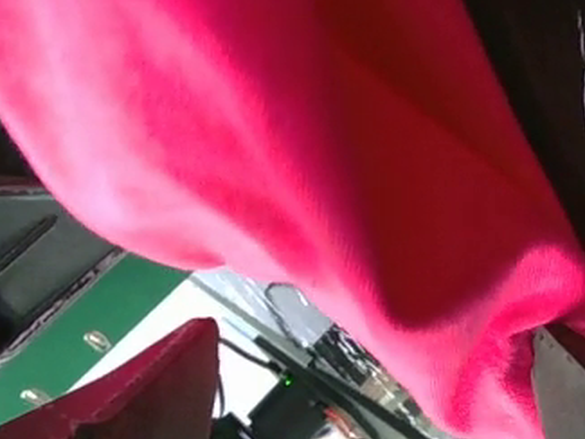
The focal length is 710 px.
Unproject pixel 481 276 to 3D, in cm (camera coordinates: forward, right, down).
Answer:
(11.9, 3.3, 1.0)

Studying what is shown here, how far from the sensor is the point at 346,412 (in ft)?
2.013

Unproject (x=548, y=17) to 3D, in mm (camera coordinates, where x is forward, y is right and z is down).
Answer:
(93, 35, -28)

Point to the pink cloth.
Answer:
(247, 69)

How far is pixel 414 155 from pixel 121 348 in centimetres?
72.8

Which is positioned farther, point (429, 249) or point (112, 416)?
point (429, 249)

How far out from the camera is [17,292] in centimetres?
24.5

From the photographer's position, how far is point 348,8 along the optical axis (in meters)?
0.102

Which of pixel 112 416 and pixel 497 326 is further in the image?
pixel 497 326

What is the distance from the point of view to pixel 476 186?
0.372 feet

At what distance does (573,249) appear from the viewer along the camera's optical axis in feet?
0.384

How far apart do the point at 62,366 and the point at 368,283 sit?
704mm

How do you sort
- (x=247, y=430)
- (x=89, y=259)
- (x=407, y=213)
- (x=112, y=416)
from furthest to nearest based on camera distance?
(x=247, y=430) > (x=89, y=259) > (x=407, y=213) > (x=112, y=416)

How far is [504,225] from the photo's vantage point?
11.5 centimetres

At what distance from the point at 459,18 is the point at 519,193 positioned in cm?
3.1

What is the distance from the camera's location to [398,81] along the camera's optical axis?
0.353ft

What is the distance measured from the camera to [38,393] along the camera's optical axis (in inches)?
29.75
